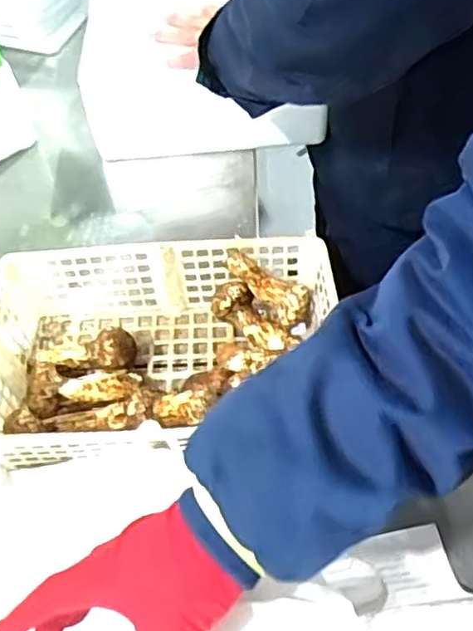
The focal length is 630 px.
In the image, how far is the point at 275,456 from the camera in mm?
317

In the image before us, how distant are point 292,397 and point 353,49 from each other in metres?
0.287

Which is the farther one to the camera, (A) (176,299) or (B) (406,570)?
(A) (176,299)

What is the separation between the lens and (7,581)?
55.3 centimetres

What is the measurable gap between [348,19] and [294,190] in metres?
1.212

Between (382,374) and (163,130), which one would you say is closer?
(382,374)

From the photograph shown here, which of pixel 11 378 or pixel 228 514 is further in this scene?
pixel 11 378

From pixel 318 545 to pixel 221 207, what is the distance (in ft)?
1.639

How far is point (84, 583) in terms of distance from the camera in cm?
37.0

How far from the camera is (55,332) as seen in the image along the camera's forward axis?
2.145ft

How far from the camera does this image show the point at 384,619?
0.382 m

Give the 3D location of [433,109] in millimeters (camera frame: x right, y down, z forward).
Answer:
(211, -221, 665)

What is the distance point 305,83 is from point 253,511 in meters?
0.375

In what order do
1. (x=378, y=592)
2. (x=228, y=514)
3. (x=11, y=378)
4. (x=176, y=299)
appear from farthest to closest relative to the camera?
(x=176, y=299)
(x=11, y=378)
(x=378, y=592)
(x=228, y=514)

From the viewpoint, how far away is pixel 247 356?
1.931 feet

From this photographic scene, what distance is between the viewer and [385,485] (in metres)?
0.322

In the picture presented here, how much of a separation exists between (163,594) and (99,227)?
1.567 feet

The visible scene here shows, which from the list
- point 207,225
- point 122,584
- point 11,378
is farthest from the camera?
point 207,225

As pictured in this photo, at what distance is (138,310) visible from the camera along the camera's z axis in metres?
0.665

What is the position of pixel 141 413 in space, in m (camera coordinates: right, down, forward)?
(-0.081, 0.083, 0.550)

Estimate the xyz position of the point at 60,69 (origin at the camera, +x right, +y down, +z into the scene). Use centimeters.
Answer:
(-27.2, -38.1, 96.7)

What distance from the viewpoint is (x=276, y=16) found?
47.2 centimetres

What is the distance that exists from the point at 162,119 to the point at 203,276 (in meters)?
0.237
